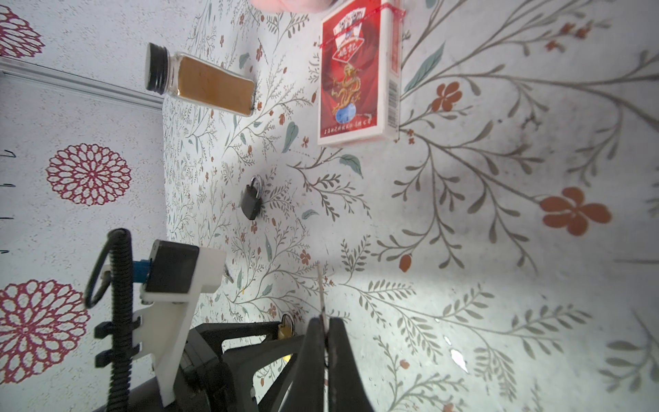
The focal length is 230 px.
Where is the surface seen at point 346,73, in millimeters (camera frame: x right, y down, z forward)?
(13, -80, 155)

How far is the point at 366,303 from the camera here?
0.553ft

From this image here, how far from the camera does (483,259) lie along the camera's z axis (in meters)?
0.117

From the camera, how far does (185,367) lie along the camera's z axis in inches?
6.22

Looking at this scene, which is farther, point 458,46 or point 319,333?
point 458,46

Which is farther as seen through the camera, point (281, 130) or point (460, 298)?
point (281, 130)

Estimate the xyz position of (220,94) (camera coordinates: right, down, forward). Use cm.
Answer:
(-12.2, -11.3, 26.3)

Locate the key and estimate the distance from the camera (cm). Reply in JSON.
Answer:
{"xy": [322, 288], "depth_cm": 19.7}

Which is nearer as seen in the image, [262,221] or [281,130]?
[281,130]

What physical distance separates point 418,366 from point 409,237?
74mm

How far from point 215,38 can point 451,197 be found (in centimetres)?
45.7

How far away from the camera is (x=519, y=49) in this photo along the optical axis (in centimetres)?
10.7

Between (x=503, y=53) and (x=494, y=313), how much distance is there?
0.118m

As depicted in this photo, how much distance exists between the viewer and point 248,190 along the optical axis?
0.919ft

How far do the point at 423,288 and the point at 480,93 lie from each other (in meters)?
0.105

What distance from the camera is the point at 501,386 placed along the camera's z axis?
4.39 inches

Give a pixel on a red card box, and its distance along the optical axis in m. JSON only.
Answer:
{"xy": [356, 71], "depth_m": 0.149}

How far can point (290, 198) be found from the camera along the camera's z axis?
9.34 inches

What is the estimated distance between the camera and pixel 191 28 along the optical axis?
0.504m

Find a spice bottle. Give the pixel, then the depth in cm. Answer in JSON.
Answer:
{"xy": [210, 83], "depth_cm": 25.3}
